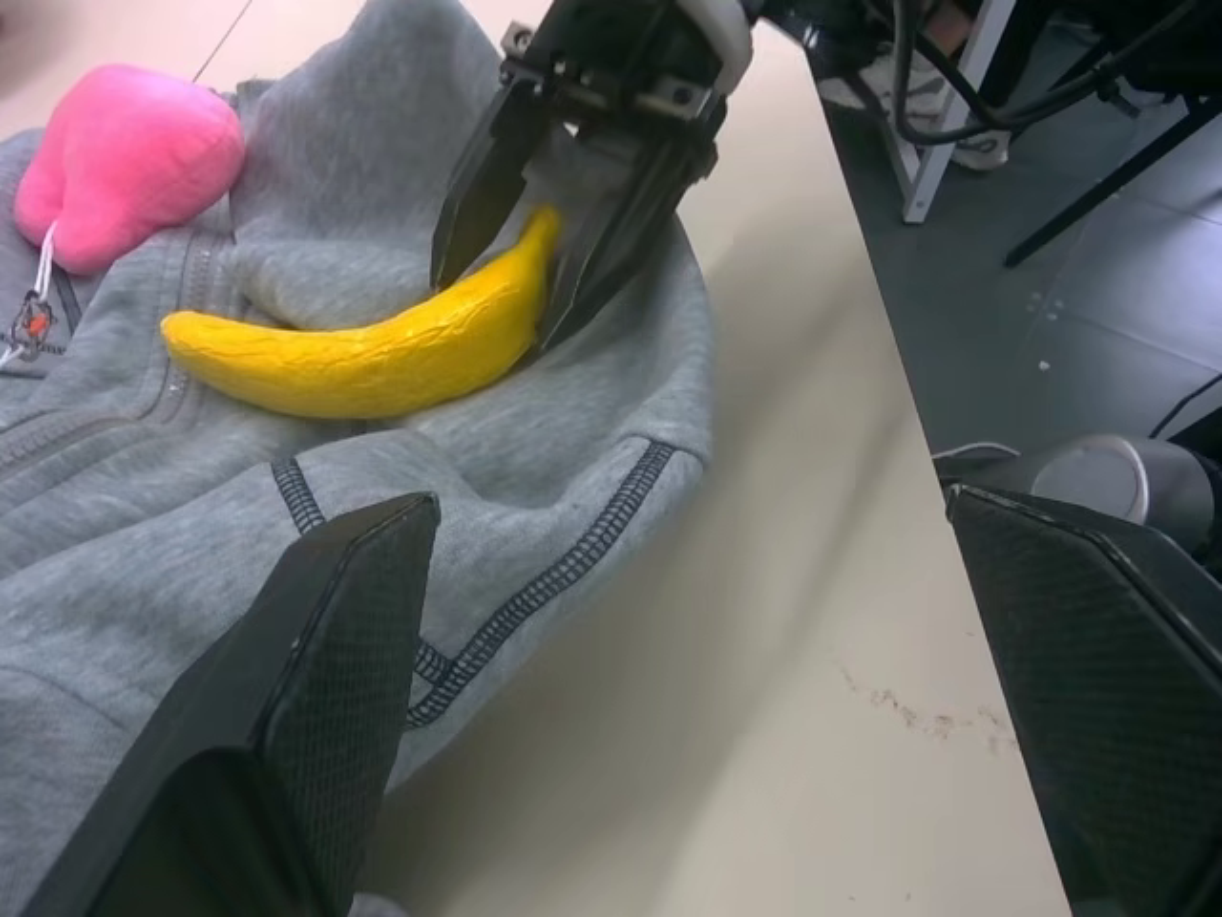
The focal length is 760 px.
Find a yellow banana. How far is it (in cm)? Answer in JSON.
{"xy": [455, 342], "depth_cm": 20.9}
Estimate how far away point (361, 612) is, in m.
0.073
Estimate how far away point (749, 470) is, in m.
0.262
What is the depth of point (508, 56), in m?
0.222
